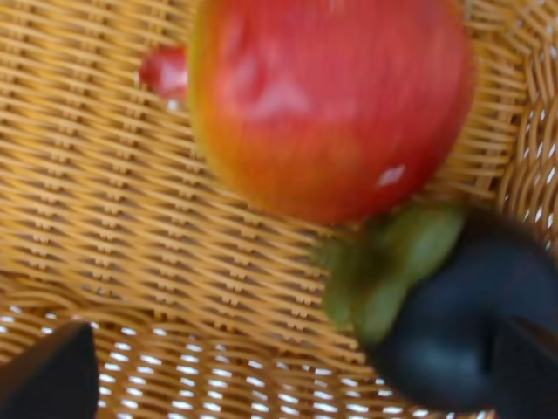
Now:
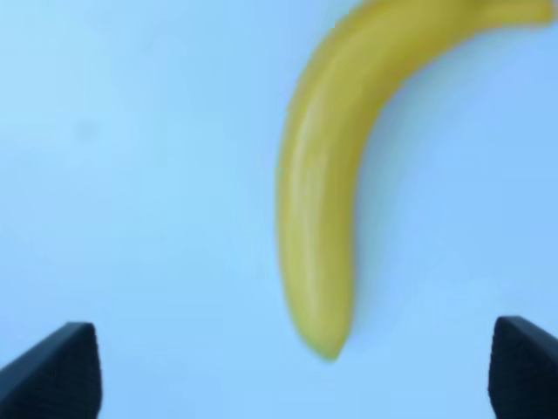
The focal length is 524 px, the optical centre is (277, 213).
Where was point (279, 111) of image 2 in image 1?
out of view
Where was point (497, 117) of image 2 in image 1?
out of view
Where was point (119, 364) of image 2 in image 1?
out of view
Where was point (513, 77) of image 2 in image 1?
out of view
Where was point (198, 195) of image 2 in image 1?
out of view
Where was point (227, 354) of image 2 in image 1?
out of view
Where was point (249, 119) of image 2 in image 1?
out of view
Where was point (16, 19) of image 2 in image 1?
out of view
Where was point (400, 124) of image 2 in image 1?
out of view
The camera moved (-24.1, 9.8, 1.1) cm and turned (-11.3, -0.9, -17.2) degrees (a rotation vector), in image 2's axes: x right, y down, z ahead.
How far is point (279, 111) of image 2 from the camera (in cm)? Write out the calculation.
Match in image 1: out of view, so can't triangulate
Depth ≈ 24.7 cm
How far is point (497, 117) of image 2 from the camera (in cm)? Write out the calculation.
Match in image 1: out of view, so can't triangulate
Depth ≈ 23.9 cm
